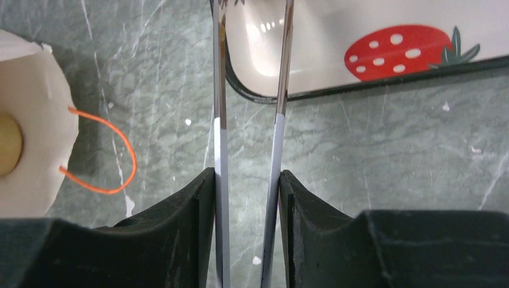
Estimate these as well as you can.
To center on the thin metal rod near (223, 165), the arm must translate left.
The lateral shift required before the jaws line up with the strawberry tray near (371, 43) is 8.8 cm to the right.
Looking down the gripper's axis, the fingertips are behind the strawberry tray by 9.6 cm.
